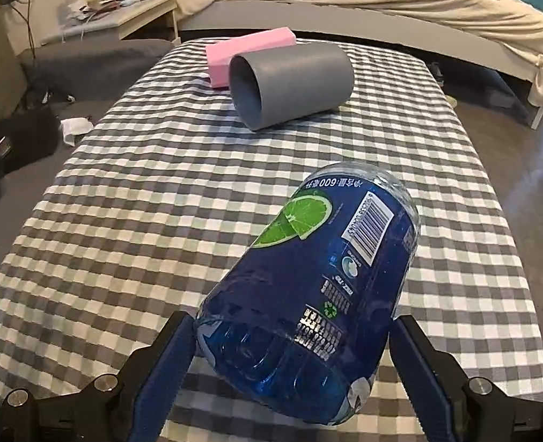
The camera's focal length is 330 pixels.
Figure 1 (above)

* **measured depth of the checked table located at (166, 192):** 239 mm
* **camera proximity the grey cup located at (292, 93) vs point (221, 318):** point (221, 318)
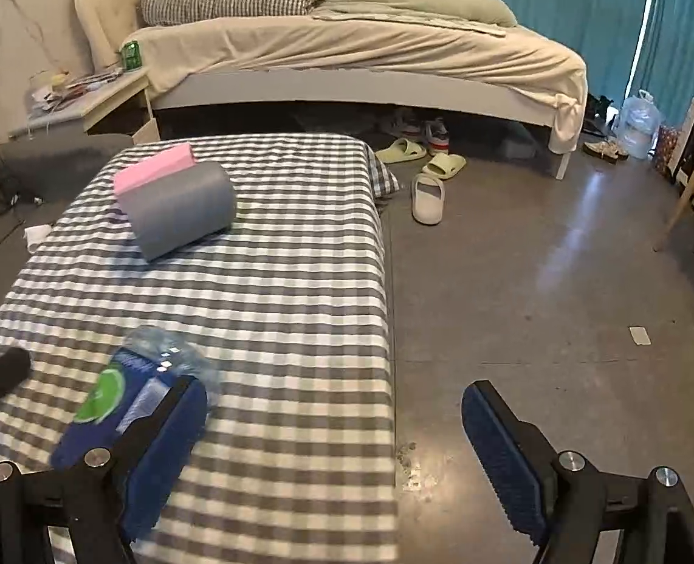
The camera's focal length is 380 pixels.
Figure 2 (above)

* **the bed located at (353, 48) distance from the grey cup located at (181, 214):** 1211 mm
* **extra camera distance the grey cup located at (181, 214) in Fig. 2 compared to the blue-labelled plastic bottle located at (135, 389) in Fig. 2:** 137 mm
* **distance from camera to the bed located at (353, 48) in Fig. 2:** 1196 mm
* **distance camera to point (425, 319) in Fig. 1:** 170 mm
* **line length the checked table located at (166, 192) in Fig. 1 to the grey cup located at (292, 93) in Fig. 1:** 129 mm
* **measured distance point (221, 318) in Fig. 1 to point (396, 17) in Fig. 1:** 1443 mm
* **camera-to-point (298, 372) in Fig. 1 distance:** 89 mm
